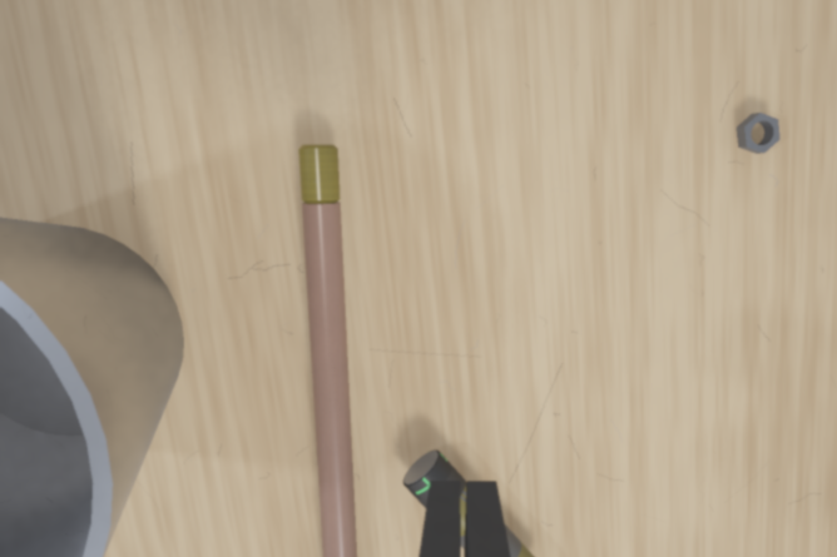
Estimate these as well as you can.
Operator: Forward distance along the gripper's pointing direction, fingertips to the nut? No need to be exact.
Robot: 111 millimetres
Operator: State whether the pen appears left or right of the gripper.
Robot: left
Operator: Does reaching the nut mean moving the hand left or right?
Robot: right
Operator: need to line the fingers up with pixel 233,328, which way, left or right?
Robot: left
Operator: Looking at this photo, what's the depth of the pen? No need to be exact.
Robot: 188 millimetres
